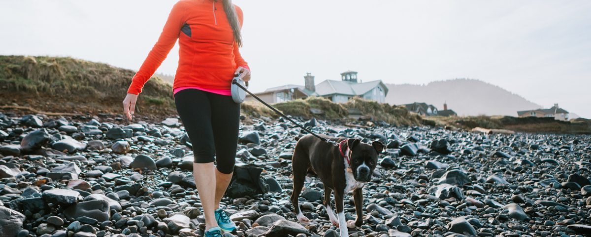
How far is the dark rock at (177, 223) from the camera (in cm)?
397.7
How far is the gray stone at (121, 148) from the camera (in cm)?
765.2
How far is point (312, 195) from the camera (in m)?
5.438
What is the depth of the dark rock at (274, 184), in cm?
573.8
